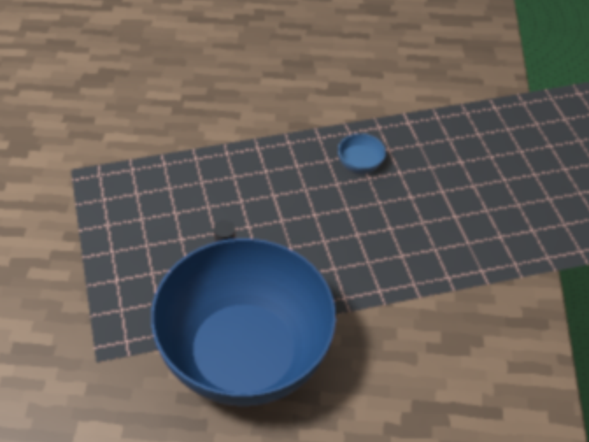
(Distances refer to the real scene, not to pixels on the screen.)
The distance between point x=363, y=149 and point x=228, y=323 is 29 cm.
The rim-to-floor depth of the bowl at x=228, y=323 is 7 cm.
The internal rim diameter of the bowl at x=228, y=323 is 17 cm.
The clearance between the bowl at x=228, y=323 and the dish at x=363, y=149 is 18 cm.
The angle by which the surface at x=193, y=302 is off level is 51°.
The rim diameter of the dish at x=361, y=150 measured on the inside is 5 cm.
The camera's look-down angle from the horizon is 51°.
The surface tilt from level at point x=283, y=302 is 46°.
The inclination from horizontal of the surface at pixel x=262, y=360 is 0°.
